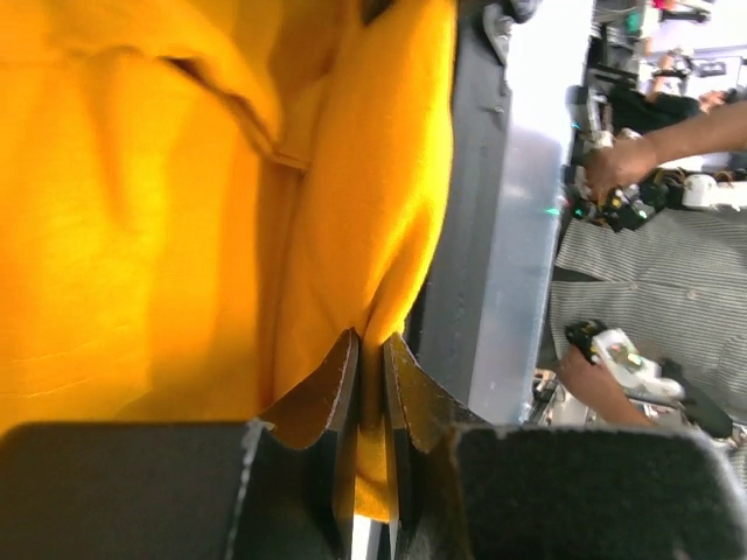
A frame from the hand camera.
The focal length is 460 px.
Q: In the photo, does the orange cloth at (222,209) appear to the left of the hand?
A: Yes.
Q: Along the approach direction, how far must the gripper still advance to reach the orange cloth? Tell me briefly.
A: Roughly 2.1 centimetres.
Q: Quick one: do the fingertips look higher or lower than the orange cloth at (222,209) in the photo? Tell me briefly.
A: The fingertips are lower in the photo.
